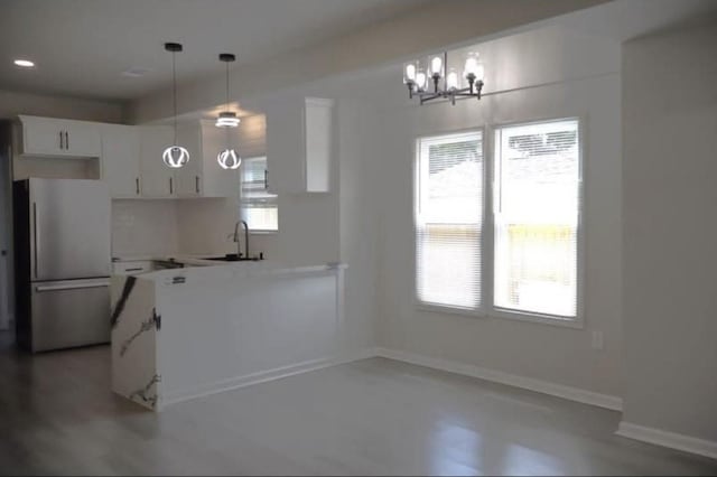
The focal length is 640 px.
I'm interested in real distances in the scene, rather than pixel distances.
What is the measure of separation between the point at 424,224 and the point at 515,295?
113 cm

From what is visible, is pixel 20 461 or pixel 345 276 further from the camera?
pixel 345 276

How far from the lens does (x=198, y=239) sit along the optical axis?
7773 mm

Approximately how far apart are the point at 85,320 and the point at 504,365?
4.31 m

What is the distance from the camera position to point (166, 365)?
460 centimetres

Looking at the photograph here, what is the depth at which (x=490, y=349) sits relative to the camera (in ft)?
17.5

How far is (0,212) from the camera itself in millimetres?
7762

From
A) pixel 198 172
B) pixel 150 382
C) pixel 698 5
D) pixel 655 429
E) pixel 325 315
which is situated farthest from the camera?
pixel 198 172

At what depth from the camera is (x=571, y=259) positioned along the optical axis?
15.7ft

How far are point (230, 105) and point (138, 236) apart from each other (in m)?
2.48

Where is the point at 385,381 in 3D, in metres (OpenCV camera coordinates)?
(0.23, 1.18, 5.24)

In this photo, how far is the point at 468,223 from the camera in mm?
5477

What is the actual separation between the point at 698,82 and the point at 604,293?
1.67 m

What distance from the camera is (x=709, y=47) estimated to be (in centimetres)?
350

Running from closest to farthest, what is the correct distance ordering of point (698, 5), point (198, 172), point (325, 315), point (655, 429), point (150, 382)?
point (698, 5)
point (655, 429)
point (150, 382)
point (325, 315)
point (198, 172)

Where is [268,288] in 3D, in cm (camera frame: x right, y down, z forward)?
(-74, 41, 525)

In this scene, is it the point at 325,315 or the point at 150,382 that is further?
the point at 325,315

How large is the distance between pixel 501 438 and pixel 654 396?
945mm

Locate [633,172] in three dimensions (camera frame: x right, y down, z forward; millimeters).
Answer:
(1663, -396, 3848)

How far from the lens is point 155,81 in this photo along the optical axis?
6363 millimetres

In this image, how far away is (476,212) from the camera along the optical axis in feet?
17.8

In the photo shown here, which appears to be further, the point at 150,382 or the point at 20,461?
the point at 150,382

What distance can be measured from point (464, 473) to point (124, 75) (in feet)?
15.9
